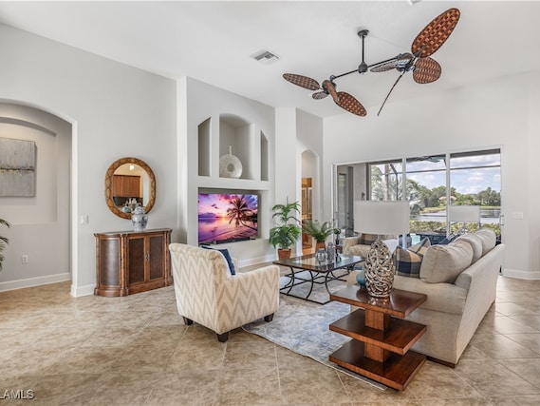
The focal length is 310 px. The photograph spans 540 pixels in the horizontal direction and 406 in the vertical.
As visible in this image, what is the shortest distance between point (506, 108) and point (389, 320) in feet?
15.9

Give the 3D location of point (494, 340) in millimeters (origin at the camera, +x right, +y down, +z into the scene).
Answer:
(2016, 1232, 2758)

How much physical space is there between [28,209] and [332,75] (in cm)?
520

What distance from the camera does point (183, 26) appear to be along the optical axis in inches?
145

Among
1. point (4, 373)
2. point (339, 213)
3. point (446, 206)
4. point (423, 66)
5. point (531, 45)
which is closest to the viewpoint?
point (4, 373)

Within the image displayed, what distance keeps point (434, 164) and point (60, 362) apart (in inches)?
253

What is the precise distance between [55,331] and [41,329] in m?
0.18

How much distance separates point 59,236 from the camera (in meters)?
5.00

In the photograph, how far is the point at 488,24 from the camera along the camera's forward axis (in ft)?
11.8

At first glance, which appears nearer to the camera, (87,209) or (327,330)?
(327,330)

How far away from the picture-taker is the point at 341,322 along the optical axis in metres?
2.37

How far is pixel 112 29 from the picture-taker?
12.4 feet

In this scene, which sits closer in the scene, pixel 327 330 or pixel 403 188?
pixel 327 330

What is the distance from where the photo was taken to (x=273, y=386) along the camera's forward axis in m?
2.12

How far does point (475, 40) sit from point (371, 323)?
3.93 meters

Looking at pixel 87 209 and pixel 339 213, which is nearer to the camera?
pixel 87 209

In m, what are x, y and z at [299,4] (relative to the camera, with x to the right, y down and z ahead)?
(0.31, -2.10, 3.28)

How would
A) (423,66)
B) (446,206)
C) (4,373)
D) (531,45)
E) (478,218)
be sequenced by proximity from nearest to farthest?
(4,373)
(423,66)
(531,45)
(478,218)
(446,206)

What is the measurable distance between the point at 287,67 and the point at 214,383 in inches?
169

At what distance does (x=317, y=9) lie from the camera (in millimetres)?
3375

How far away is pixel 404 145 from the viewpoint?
6.38 meters

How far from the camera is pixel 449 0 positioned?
10.3 feet

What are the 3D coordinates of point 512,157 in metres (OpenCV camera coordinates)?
(4.04, -0.76, 5.11)
